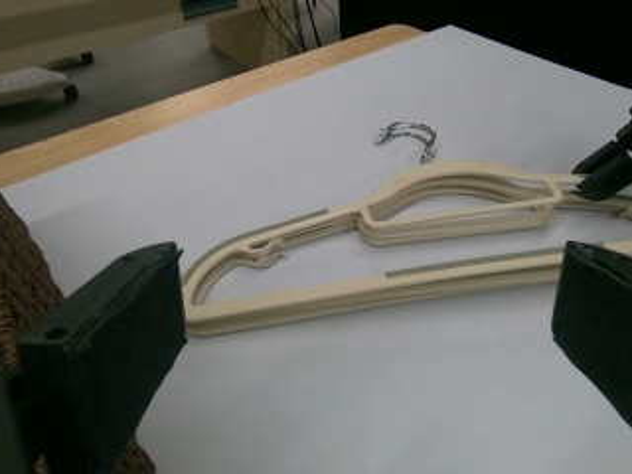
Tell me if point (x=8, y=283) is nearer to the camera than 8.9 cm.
no

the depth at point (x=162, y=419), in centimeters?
23.2 cm

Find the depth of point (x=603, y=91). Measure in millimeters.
497 mm

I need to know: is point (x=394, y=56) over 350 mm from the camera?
yes

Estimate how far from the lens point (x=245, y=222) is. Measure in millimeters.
343 mm

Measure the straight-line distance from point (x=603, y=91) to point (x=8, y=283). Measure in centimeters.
59.7 cm

